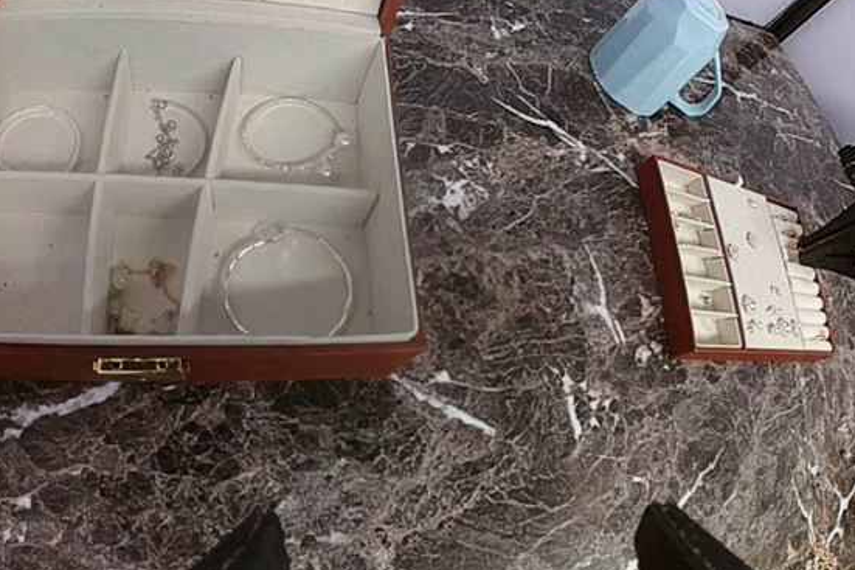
If one arm comes in from the left edge of the photo and another from the right, which arm is farther from the light-blue mug at (671, 34), left or right? -> left
To centre the wooden box at (739, 294) in a zoomed-in view, which direction should the image itself be dragged, right or left? -> left
